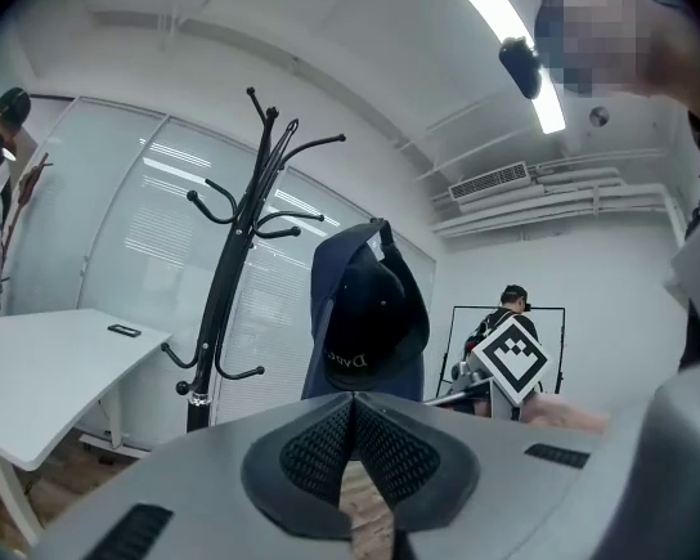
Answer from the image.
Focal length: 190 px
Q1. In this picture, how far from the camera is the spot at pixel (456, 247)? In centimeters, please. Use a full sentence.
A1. The range from the camera to the spot at pixel (456, 247) is 233cm.

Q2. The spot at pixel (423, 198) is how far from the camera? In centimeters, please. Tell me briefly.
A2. The spot at pixel (423, 198) sits 223cm from the camera.

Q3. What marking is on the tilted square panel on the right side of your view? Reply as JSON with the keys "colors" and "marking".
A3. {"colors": ["black", "white"], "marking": "blocky pixel-like shape inside a thick square border"}

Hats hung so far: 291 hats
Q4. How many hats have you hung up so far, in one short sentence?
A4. I have hung up 291 hats so far.

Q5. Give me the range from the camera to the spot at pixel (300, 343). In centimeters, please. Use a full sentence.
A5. From the lens, the spot at pixel (300, 343) is about 136cm away.

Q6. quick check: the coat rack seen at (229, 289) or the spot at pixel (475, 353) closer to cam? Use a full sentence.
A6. Looking at the coat rack seen at (229, 289) and the spot at pixel (475, 353), what sits nearer the lens is the spot at pixel (475, 353).

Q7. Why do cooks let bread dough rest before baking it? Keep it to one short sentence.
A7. Resting gives the yeast time to make gas, so the dough rises and the bread turns out lighter.

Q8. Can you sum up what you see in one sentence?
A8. I see a white room with a black coat stand, a dark cap in front of my gripper, a white table on the left and people around the room.

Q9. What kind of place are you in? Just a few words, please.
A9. An indoor office-like room

